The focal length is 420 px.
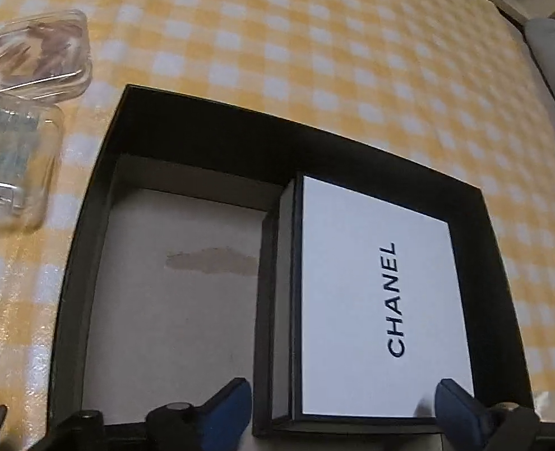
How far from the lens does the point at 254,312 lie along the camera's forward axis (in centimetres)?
20.4

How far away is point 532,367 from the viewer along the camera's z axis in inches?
10.18

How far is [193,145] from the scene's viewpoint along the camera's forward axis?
19.7 cm

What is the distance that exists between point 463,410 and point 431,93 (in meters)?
0.325

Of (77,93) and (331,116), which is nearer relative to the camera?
(77,93)

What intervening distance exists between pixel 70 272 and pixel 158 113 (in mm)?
84

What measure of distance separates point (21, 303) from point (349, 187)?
17.1cm

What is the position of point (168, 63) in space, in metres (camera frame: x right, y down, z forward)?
(-0.076, -0.111, 0.264)

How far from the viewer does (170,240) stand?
207 mm

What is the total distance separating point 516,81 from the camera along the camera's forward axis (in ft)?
1.586

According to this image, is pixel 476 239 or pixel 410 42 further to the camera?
pixel 410 42

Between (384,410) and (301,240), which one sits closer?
(384,410)

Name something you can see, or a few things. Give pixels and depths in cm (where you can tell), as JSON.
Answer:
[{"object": "large open black box", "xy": [88, 239]}, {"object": "white CHANEL box", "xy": [379, 295], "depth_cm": 17.8}]

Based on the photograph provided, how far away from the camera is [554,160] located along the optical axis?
43.7cm

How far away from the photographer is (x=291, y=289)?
0.557ft

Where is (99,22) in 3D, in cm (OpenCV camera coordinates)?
(-13.0, -14.7, 25.5)

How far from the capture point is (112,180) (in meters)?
0.196

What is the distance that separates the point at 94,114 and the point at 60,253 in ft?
0.289
